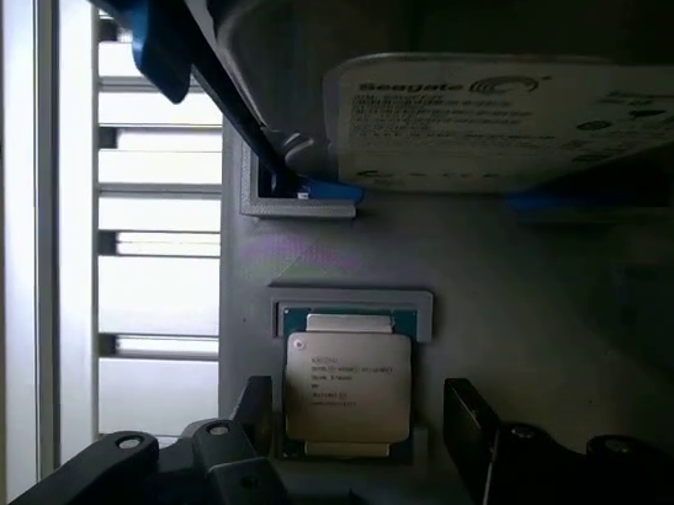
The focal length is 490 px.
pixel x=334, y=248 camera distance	0.172 meters
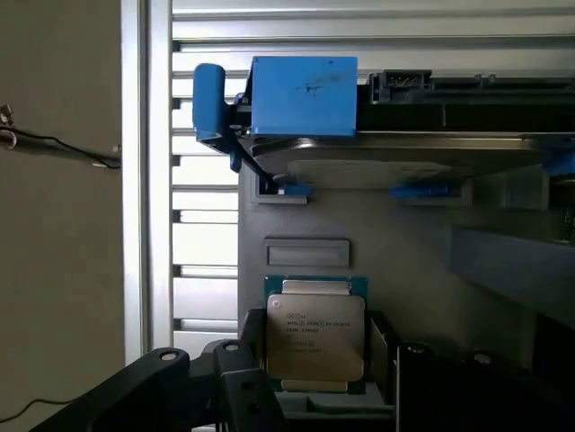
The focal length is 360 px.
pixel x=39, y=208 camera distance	1.096 meters
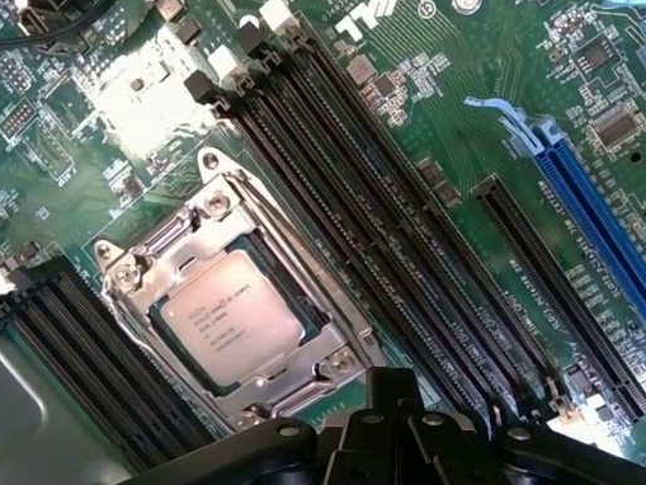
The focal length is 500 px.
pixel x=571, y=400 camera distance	0.152 meters
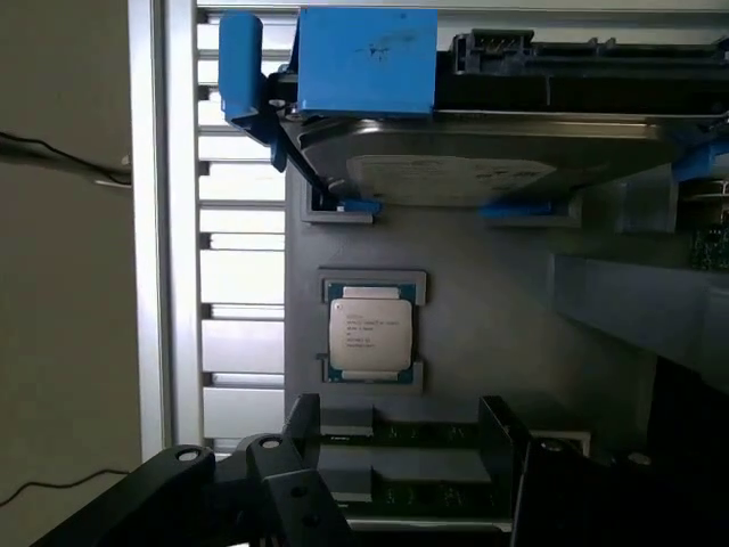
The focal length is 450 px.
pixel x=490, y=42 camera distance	0.086 meters
